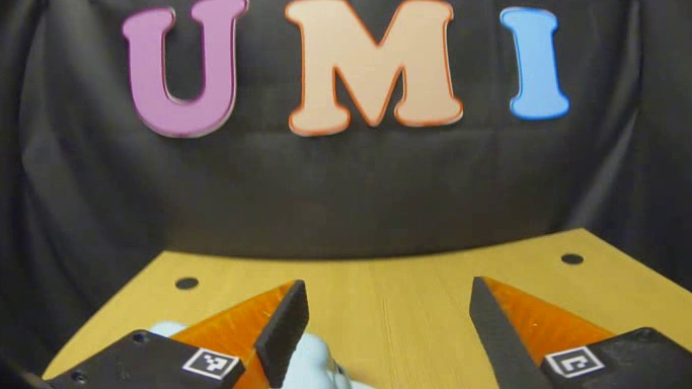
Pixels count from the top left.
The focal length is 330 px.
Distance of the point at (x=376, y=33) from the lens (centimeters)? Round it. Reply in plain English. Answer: The point at (x=376, y=33) is at a depth of 55 cm.
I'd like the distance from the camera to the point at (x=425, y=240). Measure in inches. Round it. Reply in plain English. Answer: The estimated depth of the point at (x=425, y=240) from the camera is 29 in.
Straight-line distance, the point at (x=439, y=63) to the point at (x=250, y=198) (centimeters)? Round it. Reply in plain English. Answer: The vector from the point at (x=439, y=63) to the point at (x=250, y=198) has a length of 50 cm.
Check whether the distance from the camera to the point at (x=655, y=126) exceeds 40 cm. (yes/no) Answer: yes
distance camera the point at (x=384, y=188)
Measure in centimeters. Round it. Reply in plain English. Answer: In camera coordinates, the point at (x=384, y=188) has a depth of 67 cm.
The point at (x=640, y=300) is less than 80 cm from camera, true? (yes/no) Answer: yes
